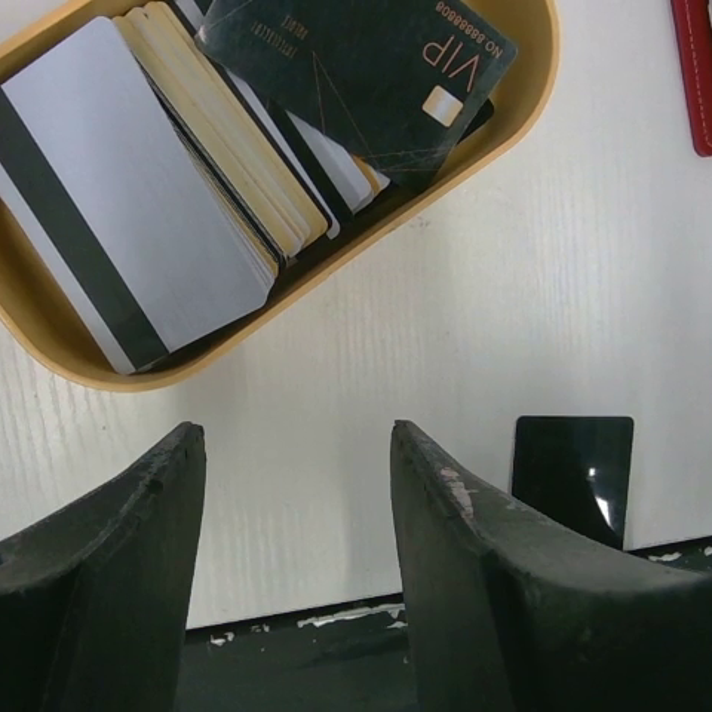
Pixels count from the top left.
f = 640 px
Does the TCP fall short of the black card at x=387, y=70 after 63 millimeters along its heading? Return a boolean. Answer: true
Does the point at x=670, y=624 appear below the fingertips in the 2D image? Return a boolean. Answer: true
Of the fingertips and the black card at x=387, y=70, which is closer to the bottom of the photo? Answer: the fingertips
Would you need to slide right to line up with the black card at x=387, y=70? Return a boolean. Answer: true
